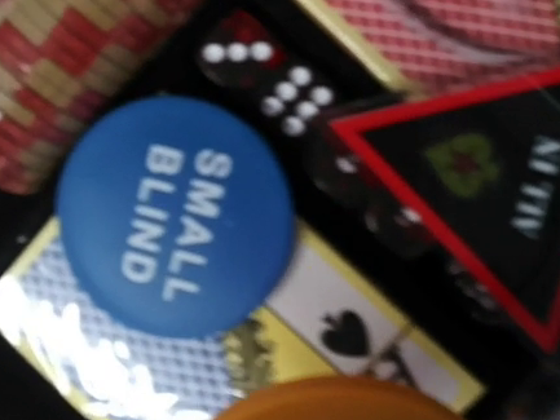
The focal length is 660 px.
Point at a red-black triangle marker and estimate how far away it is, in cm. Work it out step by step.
Position in the image: (503, 164)
Edge pixels: (484, 87), (544, 349)
Apparent size = √((544 - 484)² + (349 - 87)²) = 269 px
True size ≈ 5.2 cm
Depth = focal length × true size / apparent size = 660 × 5.2 / 269 = 12.8 cm
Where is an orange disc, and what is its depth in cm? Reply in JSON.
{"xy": [327, 418], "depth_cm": 8.7}
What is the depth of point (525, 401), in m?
0.126
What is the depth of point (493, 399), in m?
0.132
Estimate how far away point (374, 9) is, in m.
0.130
